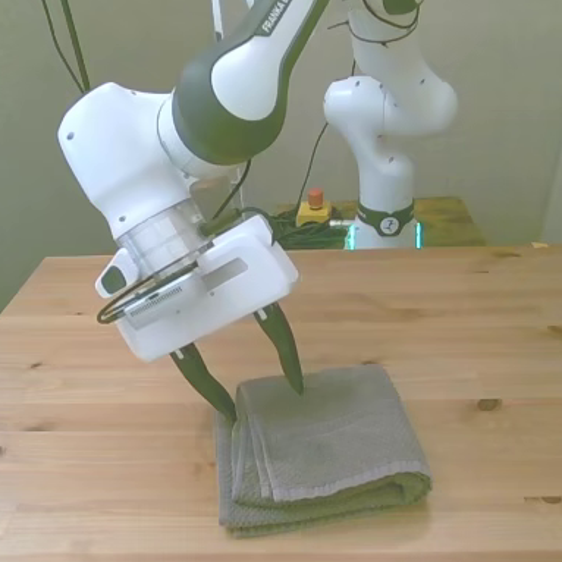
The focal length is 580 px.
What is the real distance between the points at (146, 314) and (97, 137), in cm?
18.3
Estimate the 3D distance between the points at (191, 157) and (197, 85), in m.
0.074
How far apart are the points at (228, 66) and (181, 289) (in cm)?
21.6
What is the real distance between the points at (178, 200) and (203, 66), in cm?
12.4
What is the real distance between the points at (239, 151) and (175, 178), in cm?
8.8
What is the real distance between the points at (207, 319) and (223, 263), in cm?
6.2
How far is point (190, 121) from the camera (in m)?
0.495
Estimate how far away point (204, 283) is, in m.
0.568
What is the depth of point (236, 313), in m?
0.568
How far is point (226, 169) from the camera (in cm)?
55.7
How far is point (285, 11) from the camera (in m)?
0.551
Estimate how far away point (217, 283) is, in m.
0.562
